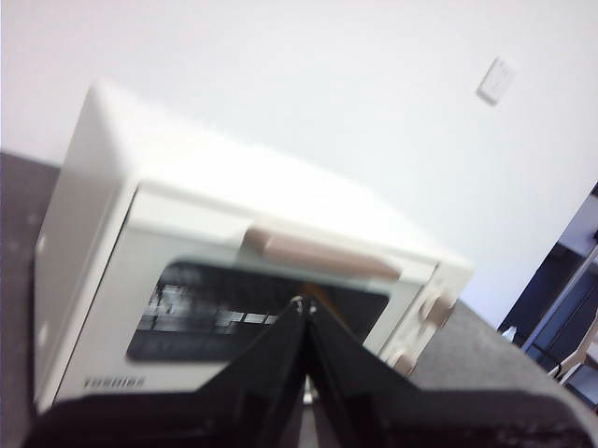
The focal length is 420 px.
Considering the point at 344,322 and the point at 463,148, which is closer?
the point at 344,322

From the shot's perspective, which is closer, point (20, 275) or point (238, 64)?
point (20, 275)

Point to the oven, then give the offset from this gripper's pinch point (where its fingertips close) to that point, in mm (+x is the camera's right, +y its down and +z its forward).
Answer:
[243,281], offset (-46, 11, 180)

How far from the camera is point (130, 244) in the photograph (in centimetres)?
24.7

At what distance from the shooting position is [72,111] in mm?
654

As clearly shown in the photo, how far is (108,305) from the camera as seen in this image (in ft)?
0.861

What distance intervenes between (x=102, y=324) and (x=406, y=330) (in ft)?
0.953

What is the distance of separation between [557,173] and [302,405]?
1476 millimetres

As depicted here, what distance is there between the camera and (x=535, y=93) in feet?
3.635

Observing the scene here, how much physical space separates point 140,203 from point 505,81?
1.043m

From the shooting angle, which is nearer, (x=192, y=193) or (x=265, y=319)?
(x=192, y=193)

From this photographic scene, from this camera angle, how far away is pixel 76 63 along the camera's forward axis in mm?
625

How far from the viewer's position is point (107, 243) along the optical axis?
0.795 ft

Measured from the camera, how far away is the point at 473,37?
0.921m

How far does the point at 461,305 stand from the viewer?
1.052 m

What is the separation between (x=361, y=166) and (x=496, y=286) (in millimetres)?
855

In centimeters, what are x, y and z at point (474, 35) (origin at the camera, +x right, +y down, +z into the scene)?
(36.3, -40.8, 92.0)

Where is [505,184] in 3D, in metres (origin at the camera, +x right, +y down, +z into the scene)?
(0.581, -0.117, 1.244)
